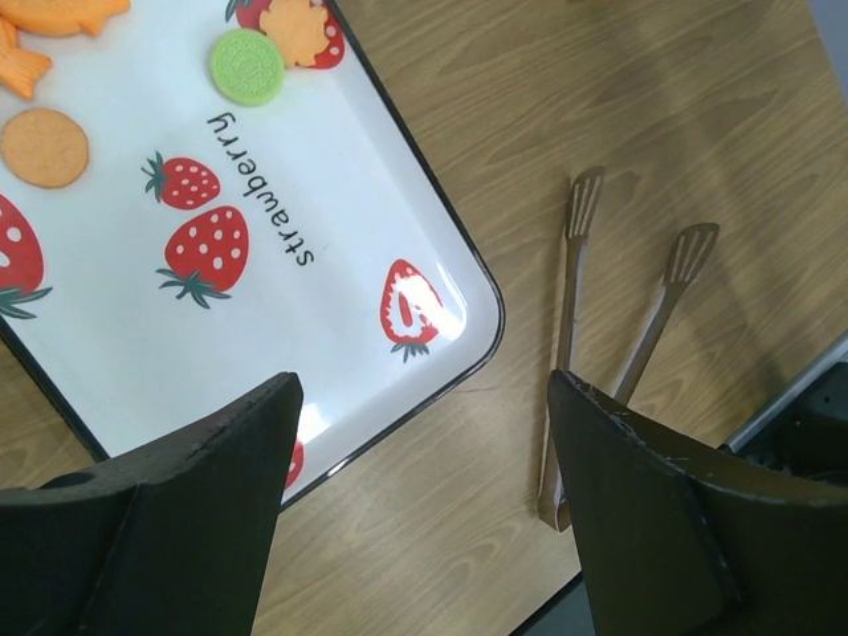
* **the green cookie near column 245, row 62 width:** 4.5 cm
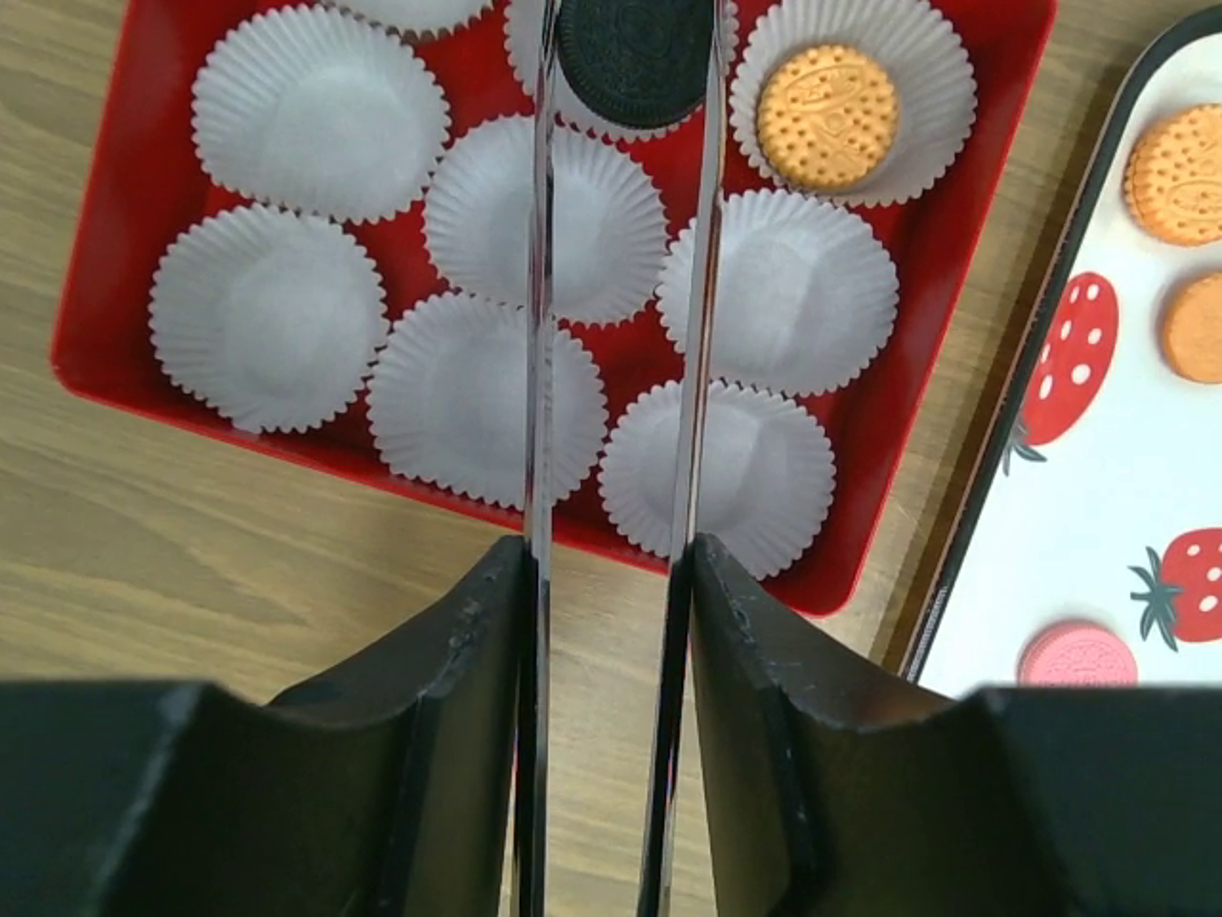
* **the orange round cookie near column 829, row 104 width:** 4.9 cm
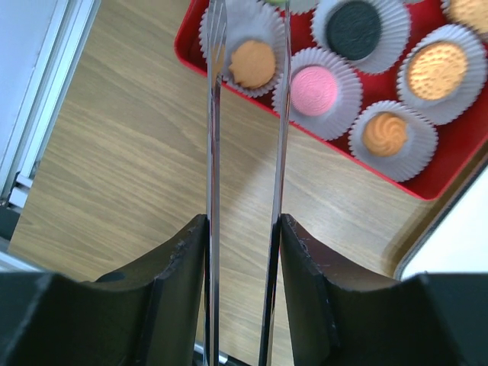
* **the round orange cookie near column 385, row 137 width:** 4.1 cm
